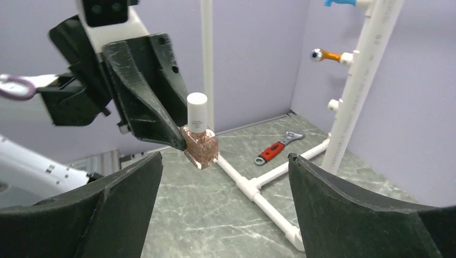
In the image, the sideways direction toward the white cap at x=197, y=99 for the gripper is left.
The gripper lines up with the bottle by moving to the left.
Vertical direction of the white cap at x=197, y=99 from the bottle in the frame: up
